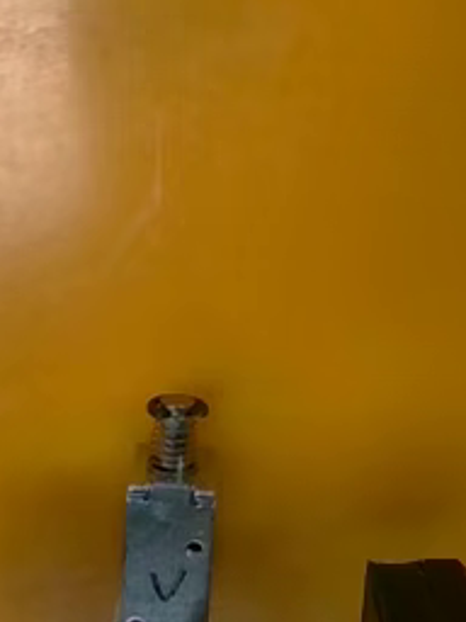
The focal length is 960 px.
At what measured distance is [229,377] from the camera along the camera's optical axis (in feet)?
0.389

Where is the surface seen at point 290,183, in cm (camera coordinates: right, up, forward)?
(0.7, 1.5, 11.2)

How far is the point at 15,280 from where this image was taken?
0.116 metres

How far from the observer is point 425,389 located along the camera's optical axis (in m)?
0.118

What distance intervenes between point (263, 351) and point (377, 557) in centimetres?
2.9

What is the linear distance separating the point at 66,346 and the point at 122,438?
0.013m

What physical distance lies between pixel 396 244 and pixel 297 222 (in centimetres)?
1.2

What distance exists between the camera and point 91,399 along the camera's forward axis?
0.120m

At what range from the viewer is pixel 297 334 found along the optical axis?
117mm

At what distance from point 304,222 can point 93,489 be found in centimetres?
4.3

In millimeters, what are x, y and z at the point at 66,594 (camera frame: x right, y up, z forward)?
(-21, -36, 128)

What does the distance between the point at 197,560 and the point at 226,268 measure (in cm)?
3.4

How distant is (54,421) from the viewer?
4.77 inches

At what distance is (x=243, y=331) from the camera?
0.117 metres

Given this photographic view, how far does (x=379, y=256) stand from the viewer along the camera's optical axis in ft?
0.373

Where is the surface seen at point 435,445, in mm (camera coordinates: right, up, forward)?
(24, -16, 120)

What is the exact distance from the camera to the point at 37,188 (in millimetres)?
113

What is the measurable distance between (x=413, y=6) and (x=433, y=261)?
0.097 ft
